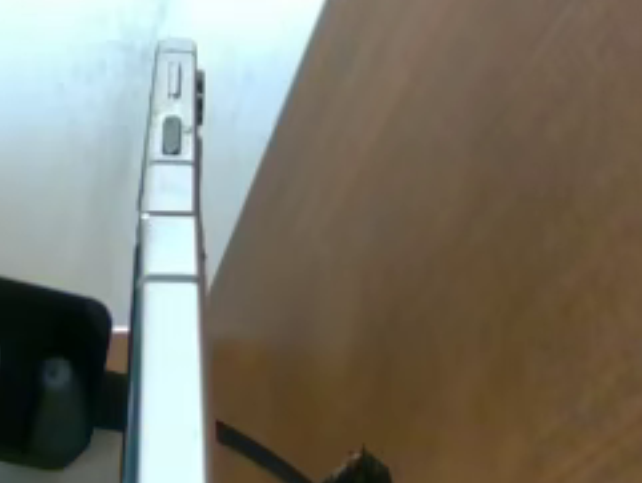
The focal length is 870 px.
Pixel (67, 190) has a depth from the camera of 0.757 meters.
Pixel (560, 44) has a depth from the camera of 0.395 meters.
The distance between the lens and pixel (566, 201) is 0.385 meters.
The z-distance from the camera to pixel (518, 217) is 0.414 meters.
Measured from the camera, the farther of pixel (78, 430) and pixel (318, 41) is pixel (318, 41).
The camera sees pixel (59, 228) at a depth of 0.796 meters.
